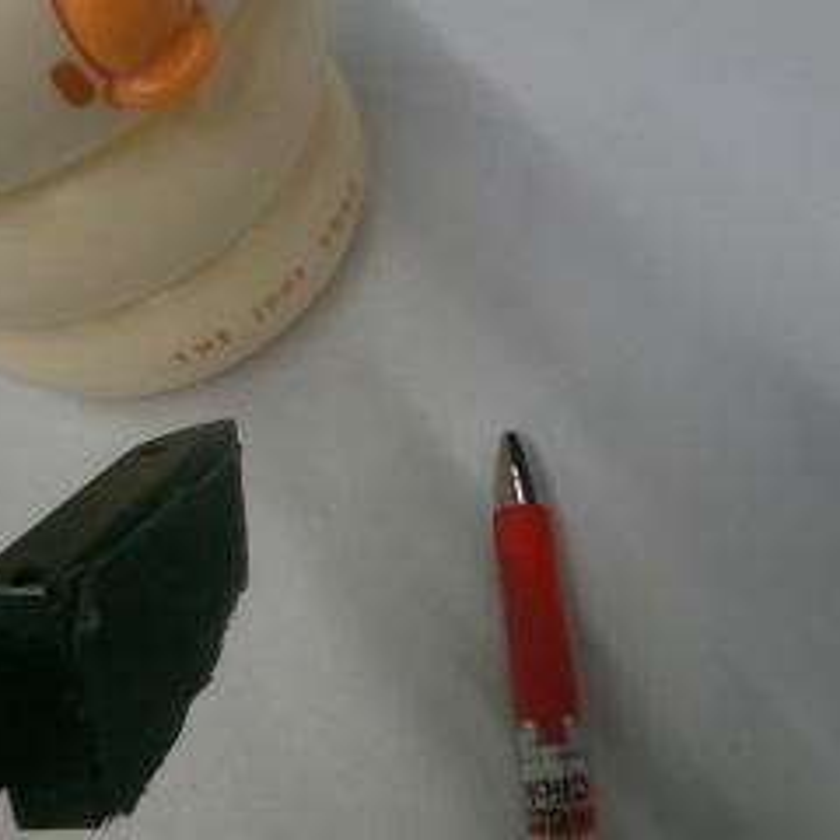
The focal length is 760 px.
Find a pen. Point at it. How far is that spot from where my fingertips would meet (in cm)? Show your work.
Where the fingertips would meet: at (549, 464), depth ≈ 11.2 cm
Pen: at (544, 684), depth ≈ 13.3 cm
Ahead = object depth - fingertip depth = 13.3 - 11.2 = 2.1 cm
Right of the fingertips ≈ 0.1 cm
Down from the fingertips ≈ 4.0 cm
Distance = sqrt(ahead^2 + right^2 + down^2) = sqrt(2.1^2 + 0.1^2 + 4.0^2) = 4.5 cm
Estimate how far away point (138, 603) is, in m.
0.066
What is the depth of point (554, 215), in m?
0.177
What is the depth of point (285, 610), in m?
0.151
